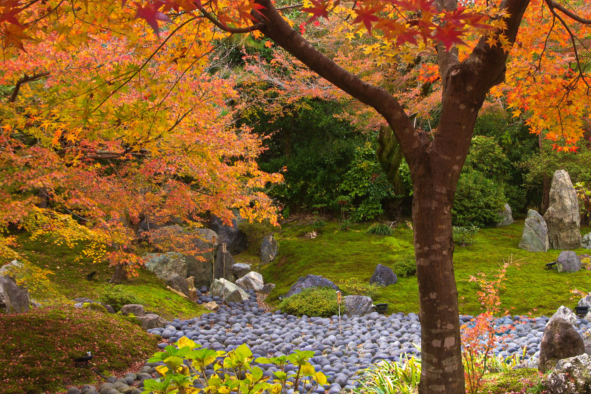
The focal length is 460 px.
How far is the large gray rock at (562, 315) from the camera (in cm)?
520.7
